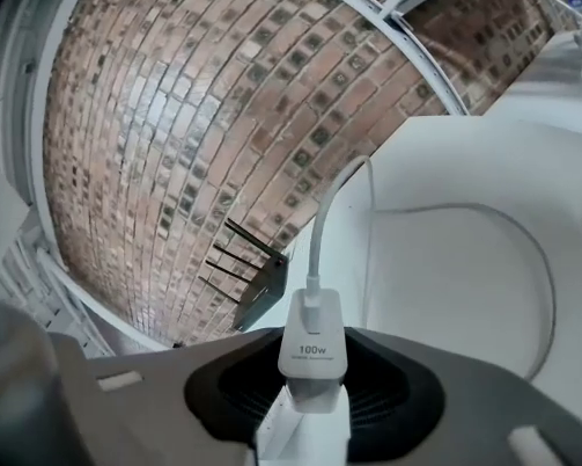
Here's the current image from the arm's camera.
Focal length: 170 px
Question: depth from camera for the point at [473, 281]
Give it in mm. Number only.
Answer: 94

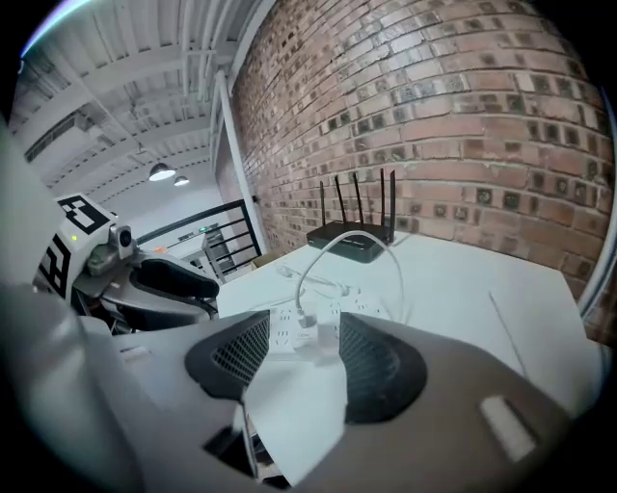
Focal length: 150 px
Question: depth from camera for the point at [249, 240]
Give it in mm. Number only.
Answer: 1820

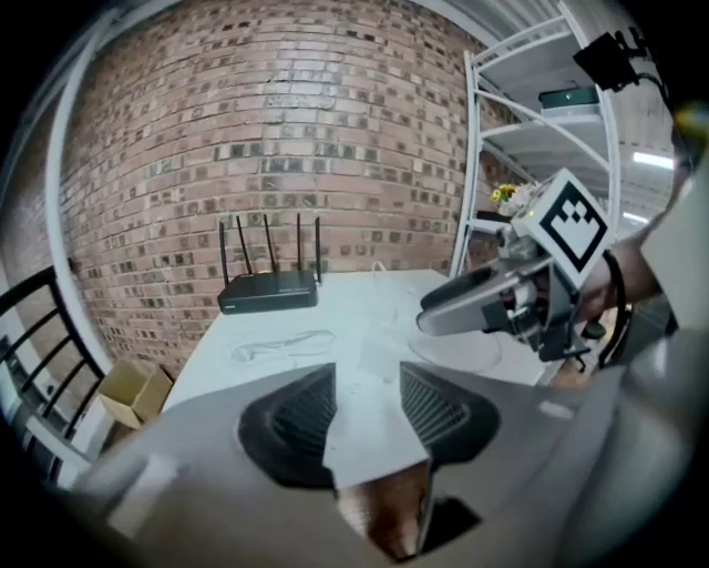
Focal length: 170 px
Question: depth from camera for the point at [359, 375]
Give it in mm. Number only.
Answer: 234

